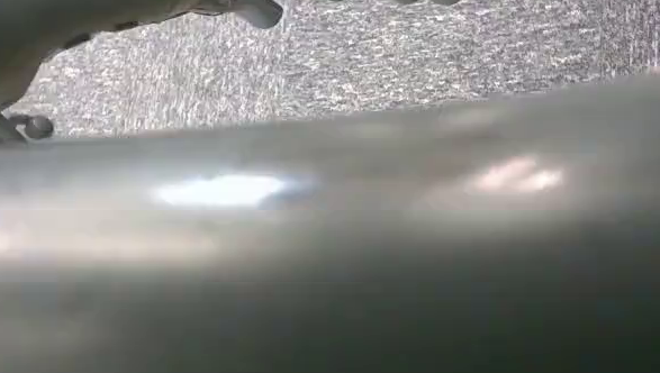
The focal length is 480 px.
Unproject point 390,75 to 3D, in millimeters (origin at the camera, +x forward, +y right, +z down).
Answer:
(460, 59, -107)

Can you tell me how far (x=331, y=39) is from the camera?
503 mm

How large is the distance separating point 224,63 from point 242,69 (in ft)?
0.103

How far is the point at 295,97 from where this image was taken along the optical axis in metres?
0.515

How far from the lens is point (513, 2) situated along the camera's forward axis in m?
0.406

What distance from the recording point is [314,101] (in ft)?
1.643

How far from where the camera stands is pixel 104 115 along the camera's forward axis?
2.208 ft

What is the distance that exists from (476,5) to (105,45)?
52.9cm

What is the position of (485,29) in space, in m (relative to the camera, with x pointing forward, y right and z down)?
(0.416, 0.138, -0.140)

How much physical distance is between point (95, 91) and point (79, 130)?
60 mm

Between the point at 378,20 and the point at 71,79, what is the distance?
0.493m

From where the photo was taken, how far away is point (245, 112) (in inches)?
21.53

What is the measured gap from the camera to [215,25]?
1.950 ft

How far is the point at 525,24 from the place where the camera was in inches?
15.66

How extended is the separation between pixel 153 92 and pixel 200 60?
0.277 ft

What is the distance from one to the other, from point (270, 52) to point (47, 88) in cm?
41.7

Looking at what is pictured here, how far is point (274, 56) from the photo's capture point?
1.766ft

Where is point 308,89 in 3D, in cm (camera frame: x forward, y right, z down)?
(50.7, -2.1, -10.2)
